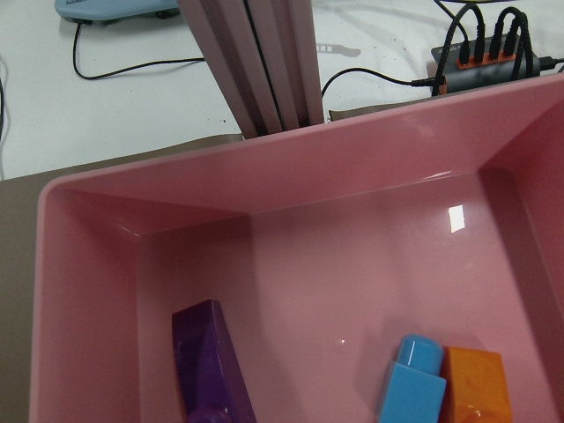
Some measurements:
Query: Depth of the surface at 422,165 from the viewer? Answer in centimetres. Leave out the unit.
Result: 29.2
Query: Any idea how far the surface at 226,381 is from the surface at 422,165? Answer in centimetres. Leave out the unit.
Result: 19.9
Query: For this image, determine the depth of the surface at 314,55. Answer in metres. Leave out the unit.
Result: 0.232
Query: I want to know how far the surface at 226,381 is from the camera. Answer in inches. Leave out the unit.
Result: 10.2
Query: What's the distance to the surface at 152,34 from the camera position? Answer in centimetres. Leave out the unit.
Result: 55.6
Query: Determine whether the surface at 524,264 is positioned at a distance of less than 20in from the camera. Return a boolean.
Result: True
